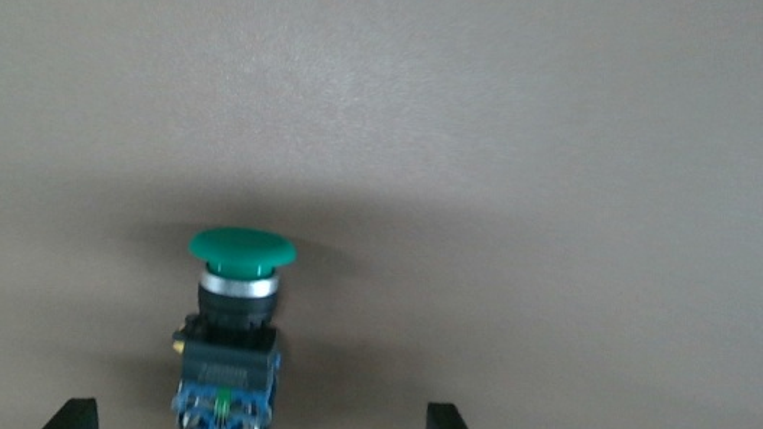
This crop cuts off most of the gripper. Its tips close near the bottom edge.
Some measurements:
right of the claw: the small green-capped push button? Write 1 for yes and 0 for no.
0

Estimate depth: the small green-capped push button. Give it in mm. Answer in a sentence.
The distance from the camera to the small green-capped push button comes out to 198 mm.

